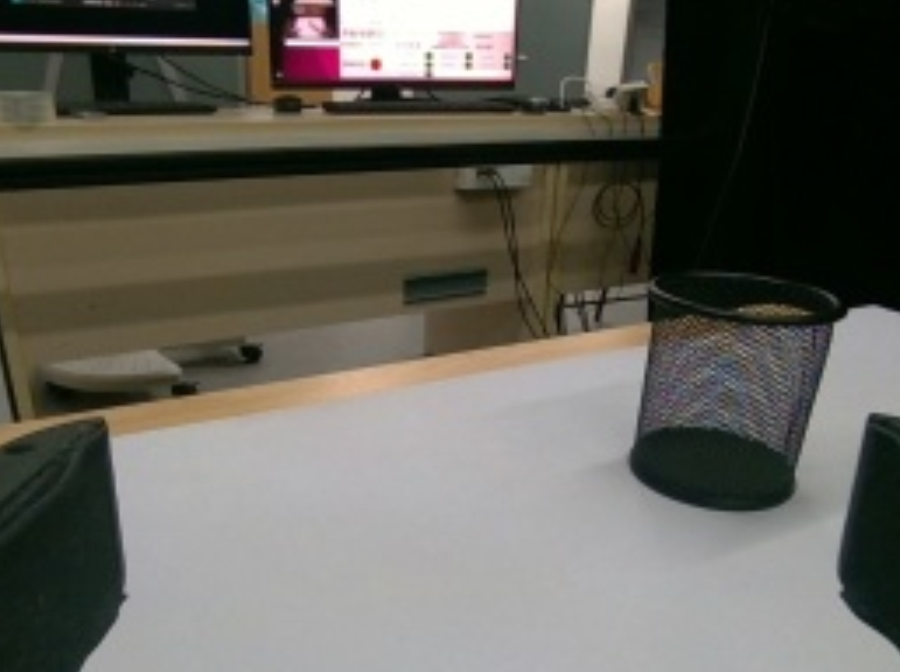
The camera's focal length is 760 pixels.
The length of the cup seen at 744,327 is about one hundred twenty-seven millimetres.
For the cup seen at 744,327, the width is seventy-six millimetres.
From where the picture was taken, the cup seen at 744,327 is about three hundred thirty-five millimetres away.
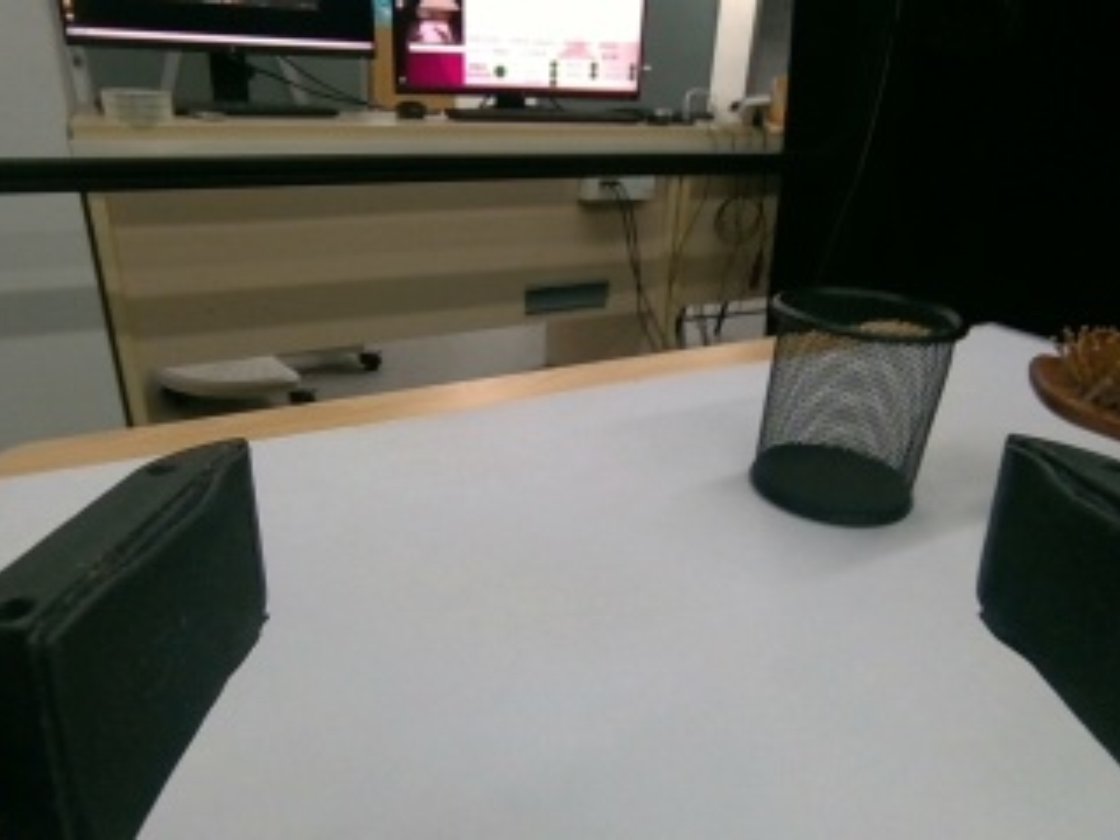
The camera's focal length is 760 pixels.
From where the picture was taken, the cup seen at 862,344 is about three hundred thirty-six millimetres away.
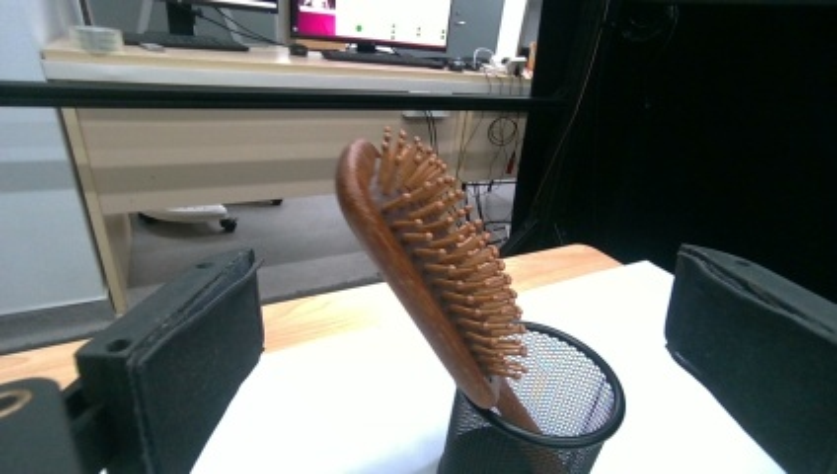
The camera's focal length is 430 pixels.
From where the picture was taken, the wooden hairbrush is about one hundred fifty-six millimetres away.
